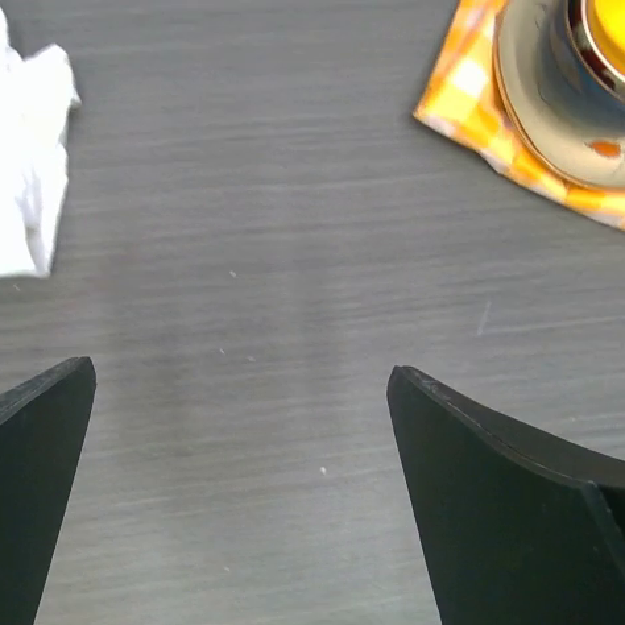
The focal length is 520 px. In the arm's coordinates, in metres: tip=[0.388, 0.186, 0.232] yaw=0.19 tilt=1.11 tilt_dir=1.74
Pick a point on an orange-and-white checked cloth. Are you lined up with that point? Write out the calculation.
Orange-and-white checked cloth: at (460, 104)
Going straight down, the gripper lands at: (228, 413)
Error right in the image ≈ 0.169 m
Error up in the image ≈ 0.226 m
Image right, in the arm's axes = (cos(yaw), sin(yaw)) = (cos(0.19), sin(0.19)) = (0.982, 0.189)
Image up, in the arm's axes = (-sin(yaw), cos(yaw)) = (-0.189, 0.982)
Move = error right × image right + error up × image up = 0.169 × (0.982, 0.189) + 0.226 × (-0.189, 0.982) = (0.123, 0.254) m
Target = tip + move = (0.388, 0.186) + (0.123, 0.254) = (0.511, 0.440) m
Distance to move = √(0.123² + 0.254²) = 0.282 m
Lined up (within 0.02 m)? 0.282 ≥ 0.02, so no
